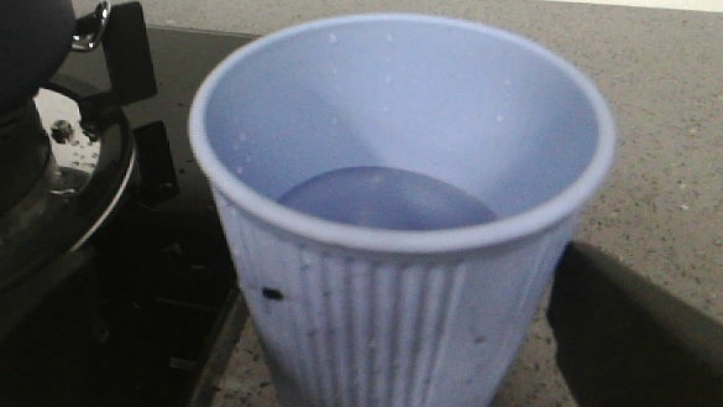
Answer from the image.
Question: How far across, left or right, is the pale blue ribbed container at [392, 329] from the jaws (millimetres)? Tell me briefly.
Answer: Probably 9 mm right.

Question: how far away is the pale blue ribbed container from the camera in this shot
In millimetres, please. Tell me briefly.
Answer: 97 mm or so.

